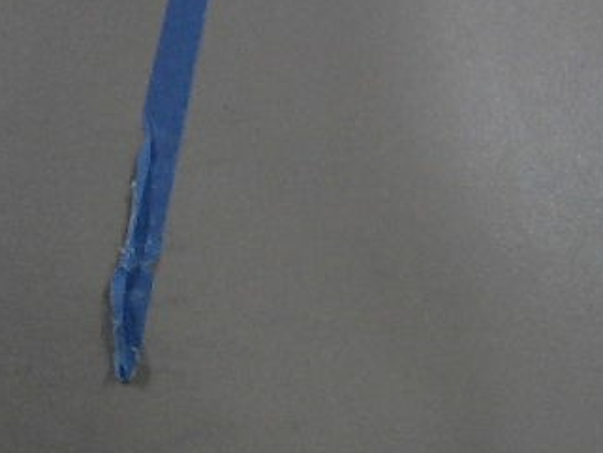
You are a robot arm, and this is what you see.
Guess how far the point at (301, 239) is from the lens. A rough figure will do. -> Approx. 19 cm
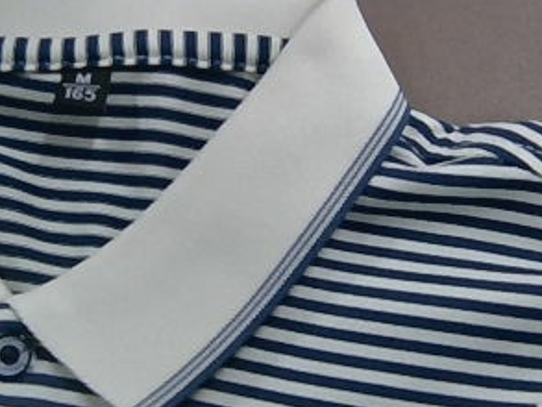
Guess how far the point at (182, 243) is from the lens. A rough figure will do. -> Approx. 22 cm
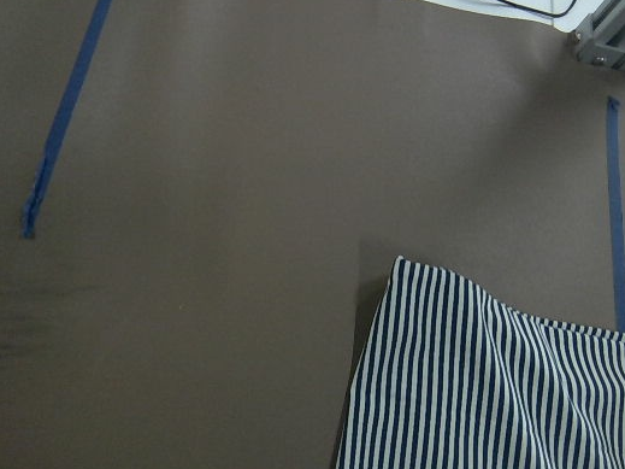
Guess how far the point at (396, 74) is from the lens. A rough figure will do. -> Approx. 42 cm
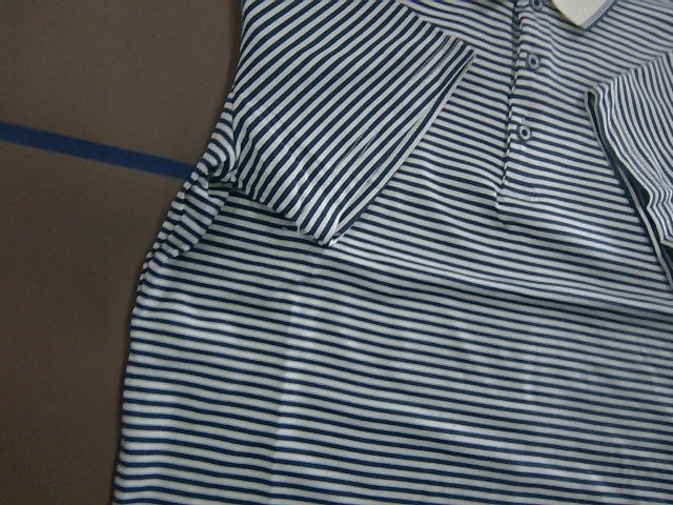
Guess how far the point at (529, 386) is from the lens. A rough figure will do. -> Approx. 30 cm
